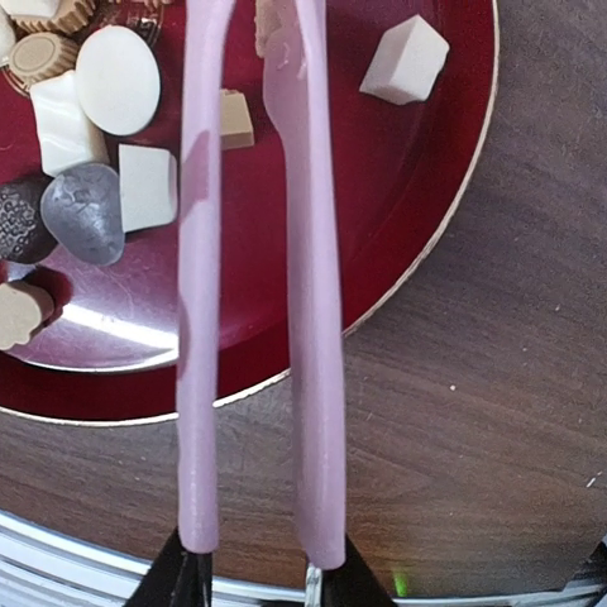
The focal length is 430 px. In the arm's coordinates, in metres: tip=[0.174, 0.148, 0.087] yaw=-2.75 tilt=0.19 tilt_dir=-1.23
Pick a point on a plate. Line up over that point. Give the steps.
Plate: pixel (372, 228)
Where the gripper would land: (255, 389)
Error right in the picture: about 0.044 m
Error up in the picture: about 0.064 m
Picture right, in the arm's axes = (cos(yaw), sin(yaw)) = (cos(-2.75), sin(-2.75)) = (-0.924, -0.382)
Picture up, in the arm's axes = (-sin(yaw), cos(yaw)) = (0.382, -0.924)
Move = error right * picture right + error up * picture up = 0.044 * (-0.924, -0.382) + 0.064 * (0.382, -0.924) = (-0.016, -0.076) m
Target = tip + move = (0.174, 0.148) + (-0.016, -0.076) = (0.158, 0.072) m
Distance to move = sqrt((-0.016)^2 + (-0.076)^2) = 0.078 m
Lined up before the move (within 0.02 m)? 0.078 >= 0.02, so no
